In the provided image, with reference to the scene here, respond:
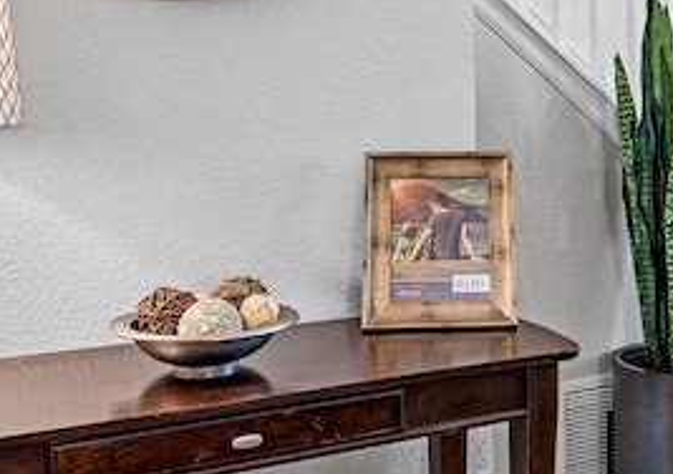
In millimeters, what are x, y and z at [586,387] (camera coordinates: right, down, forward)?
(617, 372, 2373)

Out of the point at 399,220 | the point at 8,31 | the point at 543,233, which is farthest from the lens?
the point at 543,233

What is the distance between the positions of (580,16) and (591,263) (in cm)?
142

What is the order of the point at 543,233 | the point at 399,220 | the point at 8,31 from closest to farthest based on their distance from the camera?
the point at 8,31 < the point at 399,220 < the point at 543,233

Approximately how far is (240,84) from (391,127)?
31 centimetres

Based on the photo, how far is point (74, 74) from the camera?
1.68 m

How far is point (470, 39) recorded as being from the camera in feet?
6.53

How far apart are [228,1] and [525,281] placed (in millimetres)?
971

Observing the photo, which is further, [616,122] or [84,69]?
[616,122]

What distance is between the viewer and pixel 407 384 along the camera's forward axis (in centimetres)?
151

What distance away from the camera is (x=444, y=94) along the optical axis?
6.44 ft

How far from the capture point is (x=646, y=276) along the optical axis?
2.18 metres

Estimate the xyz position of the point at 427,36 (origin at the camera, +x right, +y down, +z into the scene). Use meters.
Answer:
(0.18, -0.40, 1.94)

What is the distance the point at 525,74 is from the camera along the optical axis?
2.26m

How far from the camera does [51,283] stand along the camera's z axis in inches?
66.7

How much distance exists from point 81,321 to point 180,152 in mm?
323

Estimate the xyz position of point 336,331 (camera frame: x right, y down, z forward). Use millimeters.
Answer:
(5, 168, 1788)

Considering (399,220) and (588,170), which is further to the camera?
(588,170)

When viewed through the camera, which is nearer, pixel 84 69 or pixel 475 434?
pixel 84 69

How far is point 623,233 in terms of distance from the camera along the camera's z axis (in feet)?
7.87

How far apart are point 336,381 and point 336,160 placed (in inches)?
21.2

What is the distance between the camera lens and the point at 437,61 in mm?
1952

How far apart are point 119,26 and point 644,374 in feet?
4.34
